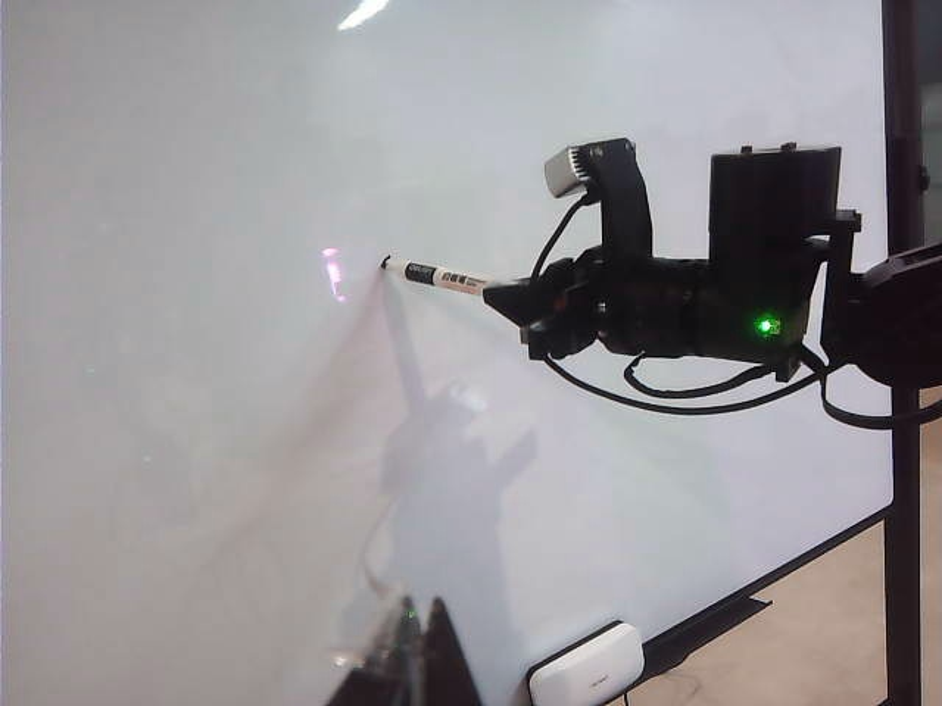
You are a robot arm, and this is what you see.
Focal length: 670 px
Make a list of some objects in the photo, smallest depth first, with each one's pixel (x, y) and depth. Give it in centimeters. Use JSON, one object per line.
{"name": "whiteboard", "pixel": [224, 422], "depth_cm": 50.8}
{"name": "white whiteboard eraser", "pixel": [601, 667], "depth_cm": 67.7}

